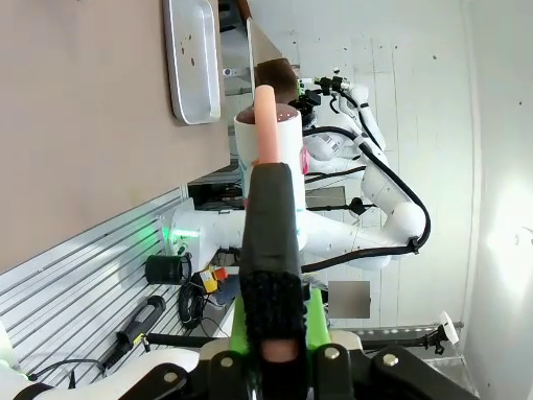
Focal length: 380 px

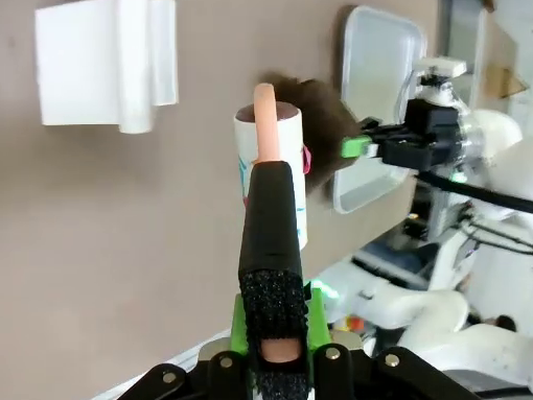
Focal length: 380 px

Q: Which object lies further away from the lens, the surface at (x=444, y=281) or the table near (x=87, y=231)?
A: The surface at (x=444, y=281).
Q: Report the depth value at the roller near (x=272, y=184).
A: Approximately 0.153 meters.
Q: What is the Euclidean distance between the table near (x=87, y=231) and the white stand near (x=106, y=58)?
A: Approximately 0.180 meters.
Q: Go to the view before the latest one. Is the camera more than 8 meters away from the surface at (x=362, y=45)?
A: No.
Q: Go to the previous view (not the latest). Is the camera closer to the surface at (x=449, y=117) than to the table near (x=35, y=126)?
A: No.
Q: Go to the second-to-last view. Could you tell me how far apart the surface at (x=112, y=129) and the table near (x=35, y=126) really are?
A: Approximately 0.184 meters.
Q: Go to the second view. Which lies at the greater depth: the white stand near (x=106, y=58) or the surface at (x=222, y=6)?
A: The surface at (x=222, y=6).
